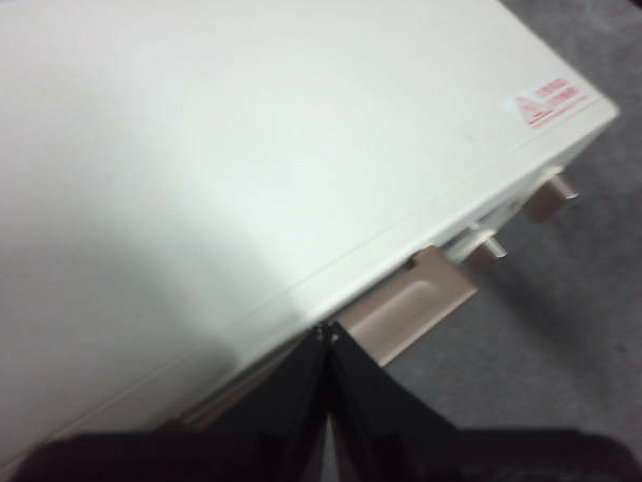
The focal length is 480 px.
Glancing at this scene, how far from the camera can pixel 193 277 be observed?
0.531ft

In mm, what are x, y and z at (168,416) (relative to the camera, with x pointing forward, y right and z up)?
(141, -44, -51)

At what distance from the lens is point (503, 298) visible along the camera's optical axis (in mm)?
420

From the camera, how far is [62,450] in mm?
56

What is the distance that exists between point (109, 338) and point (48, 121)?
0.086 meters

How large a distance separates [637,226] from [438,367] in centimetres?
28.4

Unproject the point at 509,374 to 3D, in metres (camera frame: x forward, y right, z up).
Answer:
(0.386, 0.151, -0.107)

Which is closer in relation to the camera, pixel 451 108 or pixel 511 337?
pixel 451 108

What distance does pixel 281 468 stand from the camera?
71 millimetres

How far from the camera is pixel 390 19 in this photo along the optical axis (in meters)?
0.246

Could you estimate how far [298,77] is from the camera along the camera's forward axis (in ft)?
0.701

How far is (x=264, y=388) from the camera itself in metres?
0.093

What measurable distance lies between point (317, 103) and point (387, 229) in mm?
65

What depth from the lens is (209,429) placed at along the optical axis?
0.079m

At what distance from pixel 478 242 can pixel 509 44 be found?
128mm

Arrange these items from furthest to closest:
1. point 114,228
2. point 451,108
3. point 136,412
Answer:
point 451,108, point 114,228, point 136,412

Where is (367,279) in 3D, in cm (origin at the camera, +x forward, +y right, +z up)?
(17.6, 1.7, -1.4)

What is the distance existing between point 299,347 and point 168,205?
8.5cm

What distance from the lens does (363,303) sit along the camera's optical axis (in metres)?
0.184

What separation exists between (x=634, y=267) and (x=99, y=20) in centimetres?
48.9

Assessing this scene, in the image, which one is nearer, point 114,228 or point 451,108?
point 114,228

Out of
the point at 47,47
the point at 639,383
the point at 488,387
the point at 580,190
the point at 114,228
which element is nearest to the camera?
the point at 114,228

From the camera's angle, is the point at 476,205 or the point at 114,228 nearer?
the point at 114,228
